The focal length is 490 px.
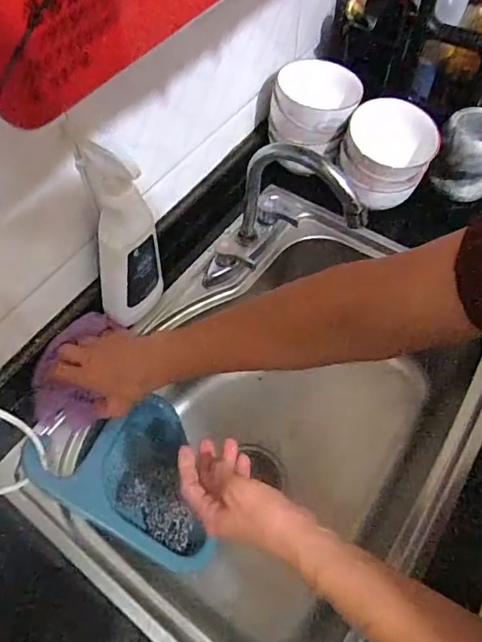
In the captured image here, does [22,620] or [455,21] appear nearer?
[22,620]

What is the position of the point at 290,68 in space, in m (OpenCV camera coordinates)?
(0.072, -0.367, 0.694)

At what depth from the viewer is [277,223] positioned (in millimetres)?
731

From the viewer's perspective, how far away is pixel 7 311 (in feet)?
1.749

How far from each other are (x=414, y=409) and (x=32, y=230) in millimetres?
551

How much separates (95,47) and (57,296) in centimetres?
43.9

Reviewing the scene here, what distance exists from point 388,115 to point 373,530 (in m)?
0.555

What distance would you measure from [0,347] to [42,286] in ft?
0.279

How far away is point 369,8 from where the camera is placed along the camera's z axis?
70.1 centimetres

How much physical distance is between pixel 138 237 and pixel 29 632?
0.398 meters

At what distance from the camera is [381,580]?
1.261 feet

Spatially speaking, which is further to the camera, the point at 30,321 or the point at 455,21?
the point at 455,21

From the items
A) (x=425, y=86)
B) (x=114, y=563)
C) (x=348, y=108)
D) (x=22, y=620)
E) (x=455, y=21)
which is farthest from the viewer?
(x=425, y=86)

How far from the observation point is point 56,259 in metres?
0.560

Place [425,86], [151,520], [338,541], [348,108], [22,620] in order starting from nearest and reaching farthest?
[338,541]
[22,620]
[151,520]
[348,108]
[425,86]

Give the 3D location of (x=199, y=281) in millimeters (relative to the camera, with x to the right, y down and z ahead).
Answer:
(-59, -56, 682)

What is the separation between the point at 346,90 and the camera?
69.5cm

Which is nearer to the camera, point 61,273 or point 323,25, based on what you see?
point 61,273

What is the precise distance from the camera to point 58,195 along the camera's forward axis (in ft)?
1.684

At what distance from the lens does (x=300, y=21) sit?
728 millimetres

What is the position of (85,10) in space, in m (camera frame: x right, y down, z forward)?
(-0.058, -0.115, 0.172)

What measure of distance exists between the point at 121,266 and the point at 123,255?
0.022m

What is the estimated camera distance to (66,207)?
1.744ft
